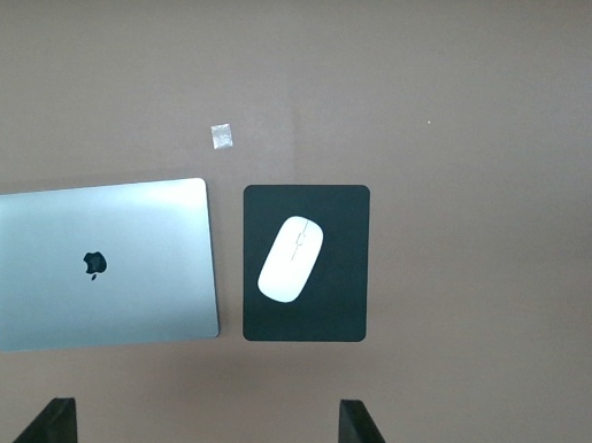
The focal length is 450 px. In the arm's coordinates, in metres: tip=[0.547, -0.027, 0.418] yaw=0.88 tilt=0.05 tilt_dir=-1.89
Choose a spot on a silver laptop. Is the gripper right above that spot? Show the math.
Silver laptop: pixel (107, 265)
Spot straight below the gripper: (244, 255)
Gap right in the picture: about -0.177 m
Gap up in the picture: about -0.009 m
Picture right, in the arm's axes = (cos(yaw), sin(yaw)) = (cos(0.88), sin(0.88)) = (0.637, 0.771)
Picture up, in the arm's axes = (-sin(yaw), cos(yaw)) = (-0.771, 0.637)
Move = gap right * picture right + gap up * picture up = -0.177 * (0.637, 0.771) + (-0.009) * (-0.771, 0.637) = (-0.106, -0.142) m
Goal = tip + move = (0.547, -0.027) + (-0.106, -0.142) = (0.441, -0.169) m
Length of the move = sqrt((-0.106)^2 + (-0.142)^2) = 0.177 m
Lined up (within 0.02 m)? 0.177 >= 0.02, so no
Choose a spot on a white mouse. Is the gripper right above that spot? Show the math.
White mouse: pixel (296, 248)
Spot straight below the gripper: (244, 255)
Gap right in the picture: about 0.067 m
Gap up in the picture: about 0.009 m
Picture right, in the arm's axes = (cos(yaw), sin(yaw)) = (cos(0.88), sin(0.88)) = (0.637, 0.771)
Picture up, in the arm's axes = (-sin(yaw), cos(yaw)) = (-0.771, 0.637)
Move = gap right * picture right + gap up * picture up = 0.067 * (0.637, 0.771) + 0.009 * (-0.771, 0.637) = (0.036, 0.057) m
Goal = tip + move = (0.547, -0.027) + (0.036, 0.057) = (0.583, 0.030) m
Length of the move = sqrt(0.036^2 + 0.057^2) = 0.067 m
Lined up (within 0.02 m)? 0.067 >= 0.02, so no
